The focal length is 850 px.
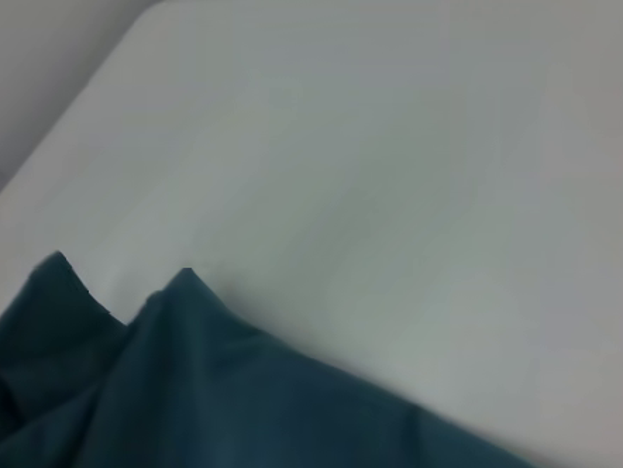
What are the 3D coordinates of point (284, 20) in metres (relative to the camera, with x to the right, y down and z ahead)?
(-0.019, -0.149, 0.598)

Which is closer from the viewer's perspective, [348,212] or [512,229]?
[512,229]

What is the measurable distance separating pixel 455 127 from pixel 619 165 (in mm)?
93

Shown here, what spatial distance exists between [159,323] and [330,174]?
12.0 cm

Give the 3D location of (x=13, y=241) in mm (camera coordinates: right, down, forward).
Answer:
(-233, 6, 660)

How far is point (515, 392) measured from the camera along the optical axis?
31.4 centimetres

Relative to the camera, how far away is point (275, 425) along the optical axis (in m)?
0.354

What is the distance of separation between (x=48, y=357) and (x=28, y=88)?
374 mm

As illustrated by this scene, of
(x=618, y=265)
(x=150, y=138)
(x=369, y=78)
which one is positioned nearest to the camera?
(x=618, y=265)

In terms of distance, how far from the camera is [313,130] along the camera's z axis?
494mm

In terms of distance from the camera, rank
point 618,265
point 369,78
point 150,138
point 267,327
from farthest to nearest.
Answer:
point 150,138 → point 369,78 → point 267,327 → point 618,265

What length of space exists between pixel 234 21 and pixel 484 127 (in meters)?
0.296

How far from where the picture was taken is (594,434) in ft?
0.943

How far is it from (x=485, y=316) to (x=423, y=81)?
0.538 ft

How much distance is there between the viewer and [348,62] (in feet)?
1.692

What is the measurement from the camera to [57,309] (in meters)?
0.472

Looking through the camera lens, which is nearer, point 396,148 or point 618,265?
point 618,265

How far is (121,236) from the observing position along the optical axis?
22.04 inches

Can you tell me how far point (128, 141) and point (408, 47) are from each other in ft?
0.806

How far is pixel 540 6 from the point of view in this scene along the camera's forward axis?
1.437 feet

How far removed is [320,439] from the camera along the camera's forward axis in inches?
13.42

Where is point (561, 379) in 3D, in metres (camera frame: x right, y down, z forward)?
(0.088, 0.052, 0.306)

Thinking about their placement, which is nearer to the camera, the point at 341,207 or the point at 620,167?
the point at 620,167
